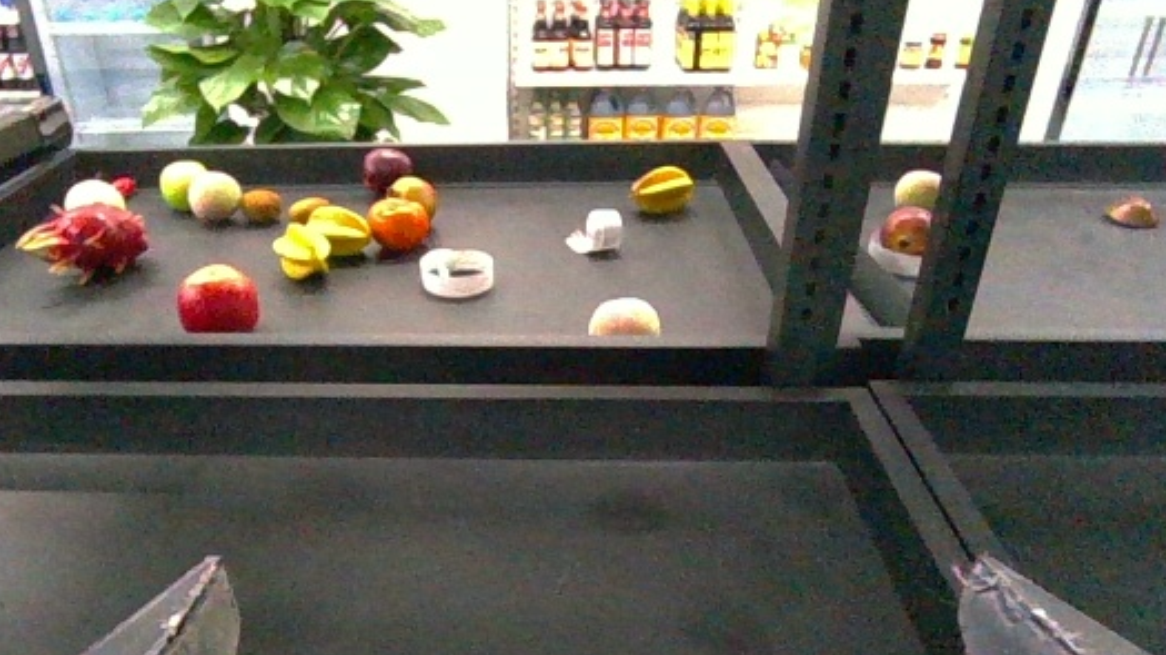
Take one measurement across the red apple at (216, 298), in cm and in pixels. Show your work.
Physical size ≈ 9.9 cm
Edge pixels: (178, 298), (258, 298)
Size in the image = 258 - 178 = 80 px
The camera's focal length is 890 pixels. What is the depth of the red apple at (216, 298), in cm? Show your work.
Distance = focal length * physical size / size in the image = 890 * 9.9 / 80 = 110.1 cm
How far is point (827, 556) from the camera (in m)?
0.763
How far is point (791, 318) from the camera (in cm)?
85.6
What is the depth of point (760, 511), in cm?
81.3
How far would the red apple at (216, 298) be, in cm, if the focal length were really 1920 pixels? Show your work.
Distance = focal length * physical size / size in the image = 1920 * 9.9 / 80 = 237.6 cm
